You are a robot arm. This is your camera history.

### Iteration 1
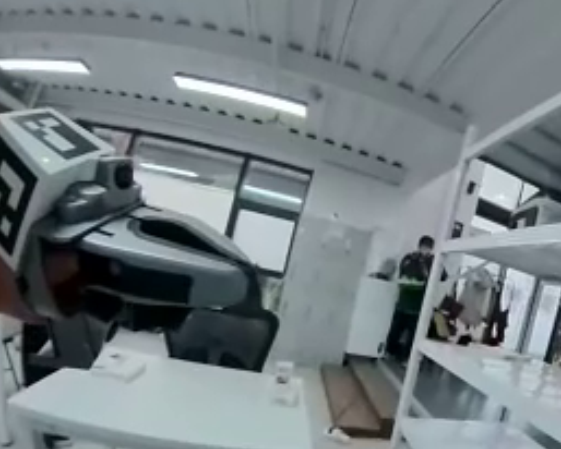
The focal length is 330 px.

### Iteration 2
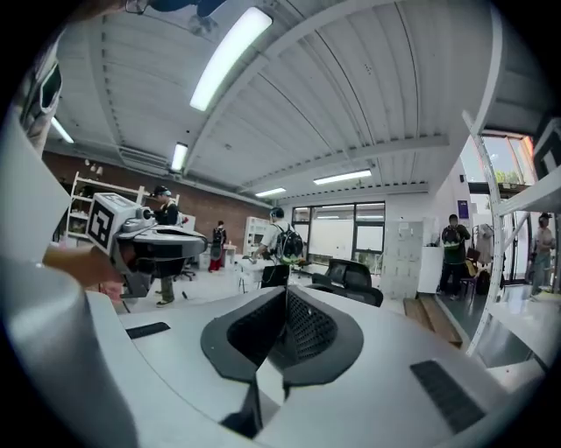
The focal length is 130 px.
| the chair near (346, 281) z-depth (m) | 0.8 |
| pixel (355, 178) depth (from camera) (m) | 3.3 |
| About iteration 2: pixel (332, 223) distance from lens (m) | 4.7 |
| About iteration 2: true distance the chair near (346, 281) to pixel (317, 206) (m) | 4.6 |
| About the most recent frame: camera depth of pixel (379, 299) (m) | 0.6 |
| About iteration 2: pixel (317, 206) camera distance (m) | 5.1 |
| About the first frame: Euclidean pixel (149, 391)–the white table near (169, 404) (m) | 0.1 |
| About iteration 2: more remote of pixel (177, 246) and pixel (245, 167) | pixel (245, 167) |
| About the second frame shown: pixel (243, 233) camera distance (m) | 5.2 |
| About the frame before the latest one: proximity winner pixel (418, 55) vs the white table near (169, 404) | white table near (169, 404) |
